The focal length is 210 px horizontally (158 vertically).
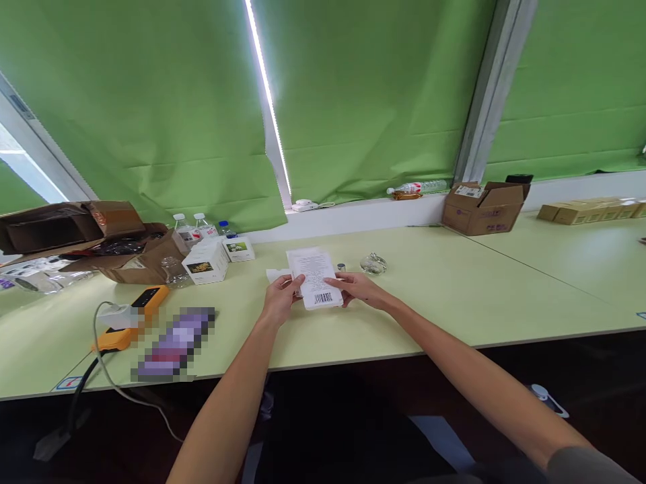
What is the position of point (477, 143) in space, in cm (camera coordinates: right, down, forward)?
(53.0, -45.1, 76.0)

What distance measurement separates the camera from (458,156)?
0.819 meters

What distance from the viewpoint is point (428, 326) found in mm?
352

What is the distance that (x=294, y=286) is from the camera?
0.423 m

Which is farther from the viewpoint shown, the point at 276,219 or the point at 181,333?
the point at 276,219

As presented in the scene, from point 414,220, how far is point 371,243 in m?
0.214

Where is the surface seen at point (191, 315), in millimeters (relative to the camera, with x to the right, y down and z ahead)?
(-275, 202, 422)

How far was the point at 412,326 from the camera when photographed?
1.185 ft

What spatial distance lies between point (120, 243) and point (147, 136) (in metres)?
0.427

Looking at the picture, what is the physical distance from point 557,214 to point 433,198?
1.331 ft

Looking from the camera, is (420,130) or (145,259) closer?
(145,259)

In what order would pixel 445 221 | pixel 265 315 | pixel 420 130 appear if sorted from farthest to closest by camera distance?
1. pixel 445 221
2. pixel 420 130
3. pixel 265 315

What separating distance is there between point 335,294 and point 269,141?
25.85 inches

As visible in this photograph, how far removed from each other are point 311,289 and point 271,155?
23.66 inches

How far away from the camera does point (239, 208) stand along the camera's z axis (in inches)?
28.52

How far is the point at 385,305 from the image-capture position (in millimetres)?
394

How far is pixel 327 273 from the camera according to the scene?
0.446 metres

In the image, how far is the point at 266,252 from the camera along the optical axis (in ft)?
2.457

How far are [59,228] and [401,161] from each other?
1174 millimetres

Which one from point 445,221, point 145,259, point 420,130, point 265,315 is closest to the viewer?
point 265,315

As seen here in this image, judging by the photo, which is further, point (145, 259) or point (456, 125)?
point (456, 125)

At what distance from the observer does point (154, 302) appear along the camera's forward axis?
19.62 inches

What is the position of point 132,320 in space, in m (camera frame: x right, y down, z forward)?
(-0.408, 0.224, 0.424)
